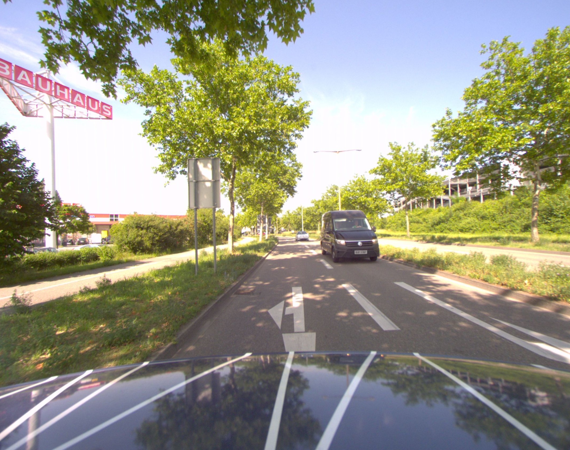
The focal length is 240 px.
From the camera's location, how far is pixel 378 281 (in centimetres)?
749

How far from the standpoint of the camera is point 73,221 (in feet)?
106

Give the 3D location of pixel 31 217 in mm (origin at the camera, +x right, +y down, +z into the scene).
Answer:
(-9862, -294, 9775)

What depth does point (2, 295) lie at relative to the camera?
749cm

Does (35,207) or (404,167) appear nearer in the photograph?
(35,207)

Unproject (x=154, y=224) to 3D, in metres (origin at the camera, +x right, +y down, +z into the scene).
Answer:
(-9.82, 0.00, 18.56)

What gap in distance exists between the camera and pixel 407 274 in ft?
27.7

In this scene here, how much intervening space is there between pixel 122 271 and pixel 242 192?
18.2 metres

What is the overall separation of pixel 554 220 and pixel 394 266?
87.1ft

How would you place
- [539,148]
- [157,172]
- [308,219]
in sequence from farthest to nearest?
[308,219]
[539,148]
[157,172]

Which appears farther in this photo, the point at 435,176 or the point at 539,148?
the point at 435,176

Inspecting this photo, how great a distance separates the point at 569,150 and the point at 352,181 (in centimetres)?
3441

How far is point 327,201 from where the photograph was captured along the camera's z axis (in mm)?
58492

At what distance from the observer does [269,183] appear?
25253mm

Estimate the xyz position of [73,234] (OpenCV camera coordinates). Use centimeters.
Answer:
(-6174, 292, 7291)

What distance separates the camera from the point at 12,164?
335 inches

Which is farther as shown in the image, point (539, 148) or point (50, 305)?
point (539, 148)

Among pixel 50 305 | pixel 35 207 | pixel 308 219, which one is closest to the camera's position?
pixel 50 305

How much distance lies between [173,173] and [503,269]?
51.9 feet

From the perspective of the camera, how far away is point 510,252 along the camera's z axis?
13.4m

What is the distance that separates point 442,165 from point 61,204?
76.7 feet

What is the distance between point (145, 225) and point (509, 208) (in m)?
42.1

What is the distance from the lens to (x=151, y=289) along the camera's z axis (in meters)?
7.11
